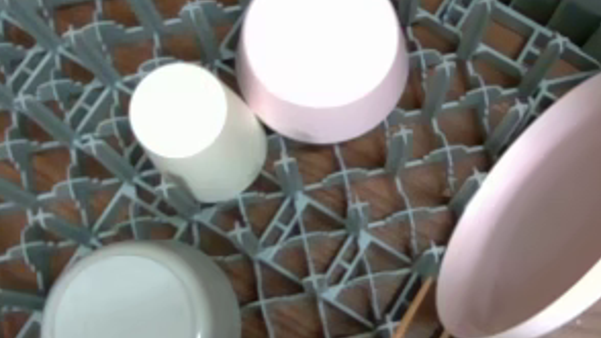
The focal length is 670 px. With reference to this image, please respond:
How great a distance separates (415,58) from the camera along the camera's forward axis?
497 mm

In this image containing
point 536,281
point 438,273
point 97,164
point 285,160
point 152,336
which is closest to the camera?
point 536,281

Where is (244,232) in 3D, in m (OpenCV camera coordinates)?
(-0.037, 0.043, 0.454)

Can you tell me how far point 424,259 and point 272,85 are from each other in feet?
0.498

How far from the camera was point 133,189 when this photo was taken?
48.8 cm

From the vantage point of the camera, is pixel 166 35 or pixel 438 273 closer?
pixel 438 273

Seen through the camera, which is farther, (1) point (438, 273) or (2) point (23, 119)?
(2) point (23, 119)

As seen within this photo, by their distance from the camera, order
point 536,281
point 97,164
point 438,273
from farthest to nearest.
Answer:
point 97,164
point 438,273
point 536,281

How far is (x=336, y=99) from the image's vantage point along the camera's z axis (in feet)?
1.369

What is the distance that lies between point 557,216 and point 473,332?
0.315ft

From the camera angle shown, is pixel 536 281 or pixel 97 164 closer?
pixel 536 281

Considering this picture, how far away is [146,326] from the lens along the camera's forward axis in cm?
38.0

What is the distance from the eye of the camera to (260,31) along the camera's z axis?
1.406ft

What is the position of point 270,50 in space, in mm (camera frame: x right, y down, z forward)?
(-17, -73, 426)

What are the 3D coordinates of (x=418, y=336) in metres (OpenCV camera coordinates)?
(0.082, 0.116, 0.447)

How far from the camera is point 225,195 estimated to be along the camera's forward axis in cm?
45.7

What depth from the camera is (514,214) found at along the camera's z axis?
1.356 ft

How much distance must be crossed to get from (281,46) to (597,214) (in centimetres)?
21.4

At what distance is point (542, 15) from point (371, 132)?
0.156 metres

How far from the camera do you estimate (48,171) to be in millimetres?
506

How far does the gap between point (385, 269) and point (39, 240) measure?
241 millimetres

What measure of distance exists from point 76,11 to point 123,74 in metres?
0.067

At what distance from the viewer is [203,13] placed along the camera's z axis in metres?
0.506
